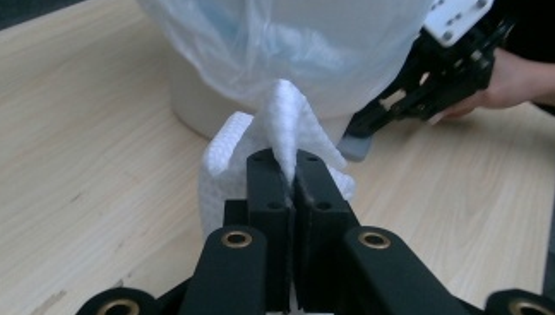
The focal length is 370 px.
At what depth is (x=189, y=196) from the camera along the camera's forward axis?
313 millimetres

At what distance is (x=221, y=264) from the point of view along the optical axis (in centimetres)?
6.3

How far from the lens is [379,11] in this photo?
0.22 metres

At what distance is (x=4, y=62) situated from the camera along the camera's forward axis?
37.7cm

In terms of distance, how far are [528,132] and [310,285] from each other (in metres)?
0.49

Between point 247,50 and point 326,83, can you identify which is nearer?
point 247,50

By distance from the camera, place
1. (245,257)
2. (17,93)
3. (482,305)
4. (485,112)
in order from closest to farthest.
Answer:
1. (245,257)
2. (482,305)
3. (17,93)
4. (485,112)

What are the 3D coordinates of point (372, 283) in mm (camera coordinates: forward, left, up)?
(62, -15, -20)

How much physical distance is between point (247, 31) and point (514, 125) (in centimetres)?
39.9

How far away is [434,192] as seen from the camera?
0.37m

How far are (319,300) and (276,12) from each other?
17.8cm

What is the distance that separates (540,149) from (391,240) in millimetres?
471

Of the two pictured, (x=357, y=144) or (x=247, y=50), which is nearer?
(x=247, y=50)

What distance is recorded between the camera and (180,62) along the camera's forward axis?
0.31 metres

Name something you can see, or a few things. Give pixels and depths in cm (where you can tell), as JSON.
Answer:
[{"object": "clear liner bag", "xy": [288, 17]}, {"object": "tissue", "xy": [288, 132], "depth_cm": 11.4}]

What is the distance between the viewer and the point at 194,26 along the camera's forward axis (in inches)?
9.18

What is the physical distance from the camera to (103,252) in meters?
0.27

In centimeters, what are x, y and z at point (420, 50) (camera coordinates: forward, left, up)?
(35.1, -13.0, 9.8)
